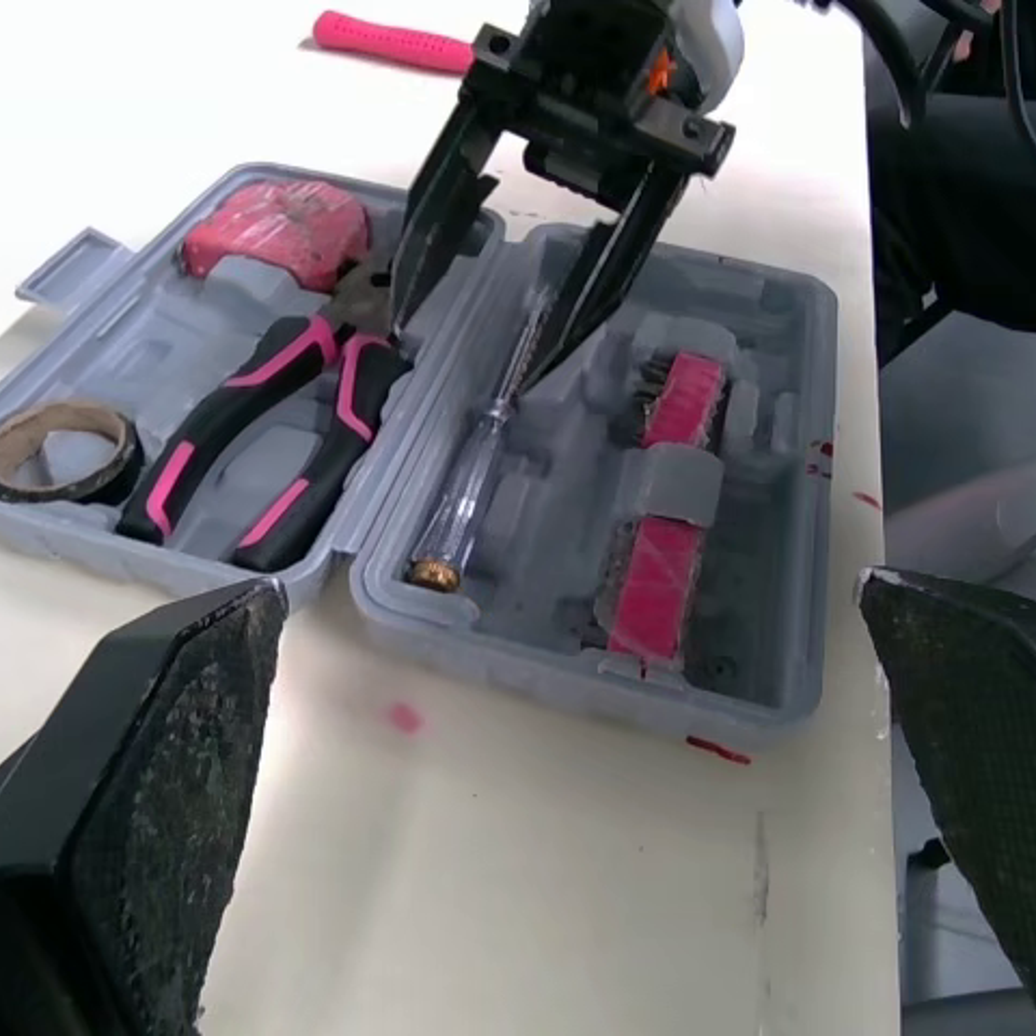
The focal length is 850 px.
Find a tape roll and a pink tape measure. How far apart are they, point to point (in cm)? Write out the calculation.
Tape roll: pixel (59, 452), depth ~ 23.7 cm
Pink tape measure: pixel (281, 227), depth ~ 31.2 cm
Difference in the image plane ~ 9.9 cm
Depth difference = 31.2 - 23.7 = 7.5 cm
Straight-line distance = sqrt(difference in the image plane**2 + depth difference**2) = sqrt(9.9**2 + 7.5**2) = 12.4 cm
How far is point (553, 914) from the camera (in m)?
0.18
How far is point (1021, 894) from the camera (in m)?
0.07
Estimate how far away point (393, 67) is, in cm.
45.3
